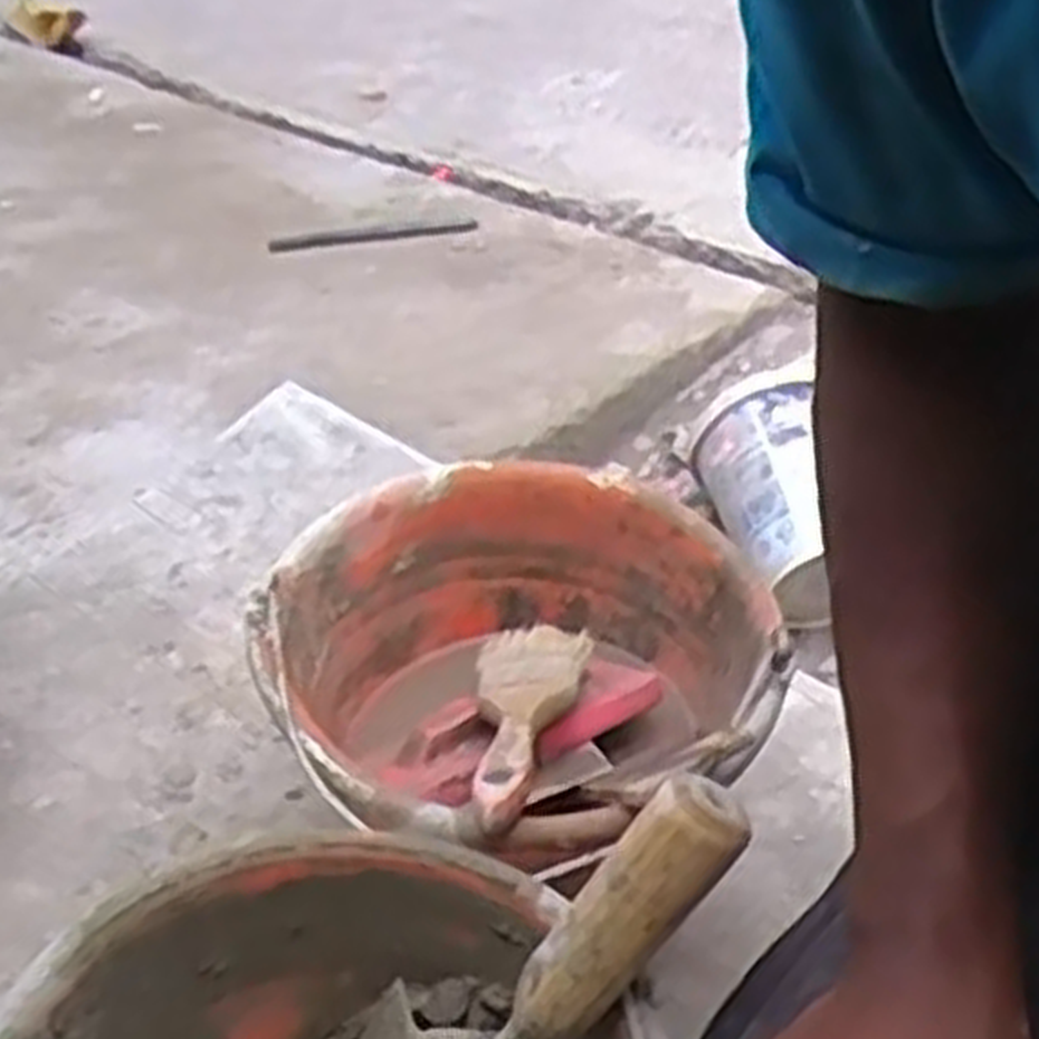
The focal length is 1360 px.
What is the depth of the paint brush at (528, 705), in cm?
63.5
